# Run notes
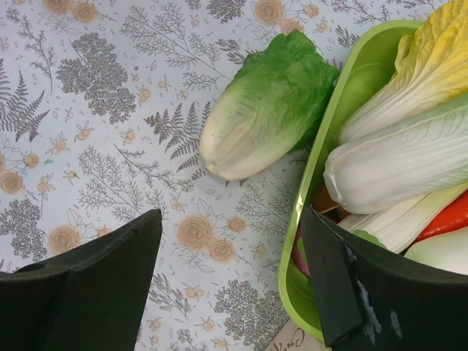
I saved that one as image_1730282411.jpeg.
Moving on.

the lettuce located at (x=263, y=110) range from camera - 28.5 cm
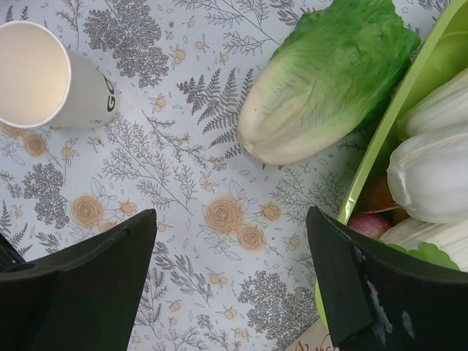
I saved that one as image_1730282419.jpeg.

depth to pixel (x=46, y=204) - 36.0 cm
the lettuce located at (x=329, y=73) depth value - 22.9 cm
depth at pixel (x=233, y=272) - 34.5 cm
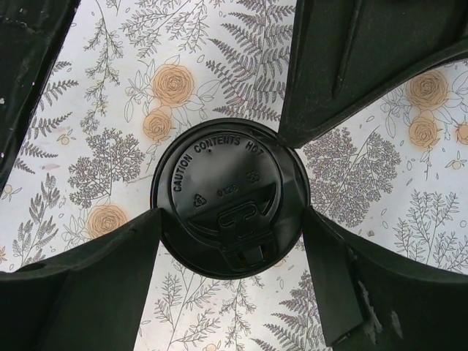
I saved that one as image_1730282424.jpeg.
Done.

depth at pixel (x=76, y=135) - 27.3 cm
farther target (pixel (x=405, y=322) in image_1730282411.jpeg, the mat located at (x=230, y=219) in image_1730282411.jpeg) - the mat located at (x=230, y=219) in image_1730282411.jpeg
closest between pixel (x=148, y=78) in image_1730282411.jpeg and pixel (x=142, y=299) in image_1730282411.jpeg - pixel (x=142, y=299) in image_1730282411.jpeg
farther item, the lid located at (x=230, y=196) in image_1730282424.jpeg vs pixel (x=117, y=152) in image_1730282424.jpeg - pixel (x=117, y=152) in image_1730282424.jpeg
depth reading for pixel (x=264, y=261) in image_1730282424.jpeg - 15.0 cm
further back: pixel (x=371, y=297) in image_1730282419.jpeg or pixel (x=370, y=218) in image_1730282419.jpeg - pixel (x=370, y=218) in image_1730282419.jpeg
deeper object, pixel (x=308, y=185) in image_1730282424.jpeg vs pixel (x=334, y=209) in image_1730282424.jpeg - pixel (x=334, y=209) in image_1730282424.jpeg
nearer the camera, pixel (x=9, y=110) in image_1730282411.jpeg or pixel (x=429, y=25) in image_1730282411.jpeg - pixel (x=429, y=25) in image_1730282411.jpeg
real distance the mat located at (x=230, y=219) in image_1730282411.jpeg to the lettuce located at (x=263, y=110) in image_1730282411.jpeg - 15.5 cm
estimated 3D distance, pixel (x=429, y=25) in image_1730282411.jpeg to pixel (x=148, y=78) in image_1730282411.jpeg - 32.9 cm
